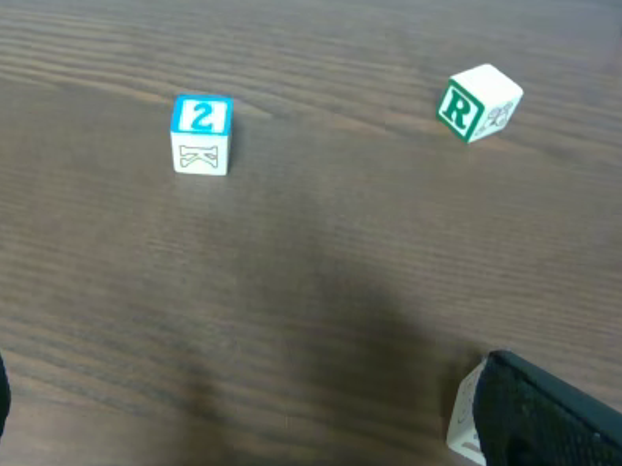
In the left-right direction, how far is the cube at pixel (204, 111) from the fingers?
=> 1.7 centimetres to the left.
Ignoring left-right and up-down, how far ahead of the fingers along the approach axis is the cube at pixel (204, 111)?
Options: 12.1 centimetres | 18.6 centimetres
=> 18.6 centimetres
